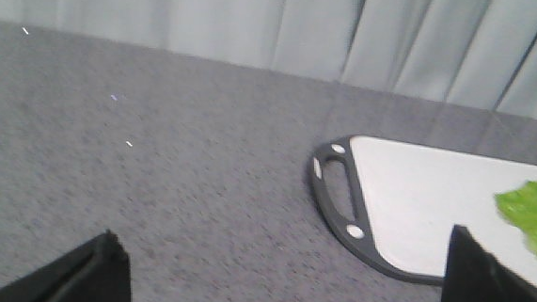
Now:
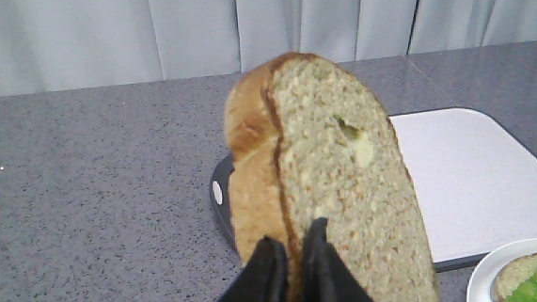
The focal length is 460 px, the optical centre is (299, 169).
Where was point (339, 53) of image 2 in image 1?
[432, 92]
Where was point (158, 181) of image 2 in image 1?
[259, 146]
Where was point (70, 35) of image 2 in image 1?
[206, 6]
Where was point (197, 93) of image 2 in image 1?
[298, 88]
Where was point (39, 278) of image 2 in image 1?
[149, 191]
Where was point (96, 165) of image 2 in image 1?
[206, 118]
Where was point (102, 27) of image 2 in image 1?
[236, 8]
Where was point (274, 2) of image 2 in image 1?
[390, 28]
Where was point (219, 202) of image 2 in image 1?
[317, 176]
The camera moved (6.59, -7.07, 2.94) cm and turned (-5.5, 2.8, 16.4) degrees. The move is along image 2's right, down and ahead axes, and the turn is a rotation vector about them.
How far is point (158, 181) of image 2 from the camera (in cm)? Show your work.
Same point in image 1: (259, 146)
Lens distortion: small
Without the rotation = (259, 146) rotated by (5.5, -2.8, -16.4) degrees = (225, 117)
Disparity in x = 225 - 158 = 67 px
Pixels from centre = 225 - 299 = -74 px
Depth = (focal length * move right - pixels from centre * move ahead) / disparity = (460 * 6.59 - (-74) * 2.94) / 67 = (3031.4 - (-217.56)) / 67 = 3248.96 / 67 = 48.5 cm
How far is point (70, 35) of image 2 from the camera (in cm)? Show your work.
Same point in image 1: (206, 6)
Lens distortion: small
Without the rotation = (206, 6) rotated by (5.5, -2.8, -16.4) degrees = (128, -9)
Disparity in x = 128 - 70 = 58 px
Pixels from centre = 128 - 299 = -171 px
Depth = (focal length * move right - pixels from centre * move ahead) / disparity = (460 * 6.59 - (-171) * 2.94) / 58 = (3031.4 - (-502.74)) / 58 = 3534.14 / 58 = 60.9 cm
